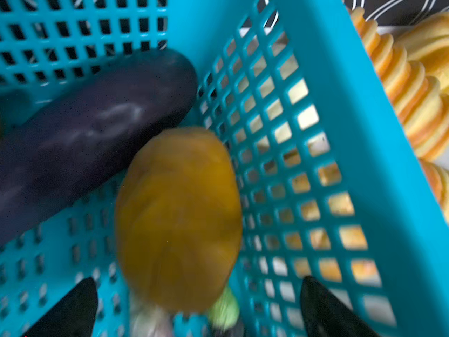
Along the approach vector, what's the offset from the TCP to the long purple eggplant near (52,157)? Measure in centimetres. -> Approximately 3.5 centimetres.
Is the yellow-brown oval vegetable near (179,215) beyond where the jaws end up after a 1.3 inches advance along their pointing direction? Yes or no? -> No
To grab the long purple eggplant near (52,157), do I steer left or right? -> Left, judging by the image.
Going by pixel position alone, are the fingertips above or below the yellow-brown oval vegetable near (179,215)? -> The fingertips appear below the yellow-brown oval vegetable near (179,215) in the frame.
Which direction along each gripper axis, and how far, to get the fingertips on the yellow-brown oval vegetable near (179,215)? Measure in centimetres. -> The gripper should go 0.8 centimetres to the left, 2.2 centimetres up and 1.8 centimetres forward.
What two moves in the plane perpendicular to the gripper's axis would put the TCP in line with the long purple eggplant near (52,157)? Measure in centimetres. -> The alignment correction needed for the long purple eggplant near (52,157) in the gripper's frame is 6.6 centimetres to the left and 4.0 centimetres up.
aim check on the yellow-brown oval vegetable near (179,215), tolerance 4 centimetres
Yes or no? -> Yes
